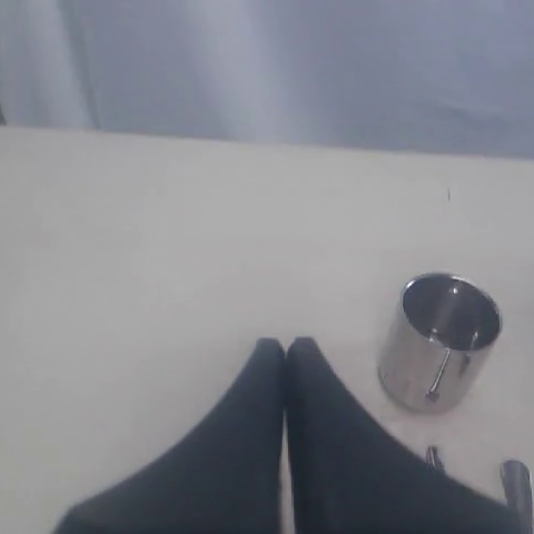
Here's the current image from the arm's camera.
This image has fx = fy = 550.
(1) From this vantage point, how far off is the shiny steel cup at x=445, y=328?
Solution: Estimated at 42.3 centimetres.
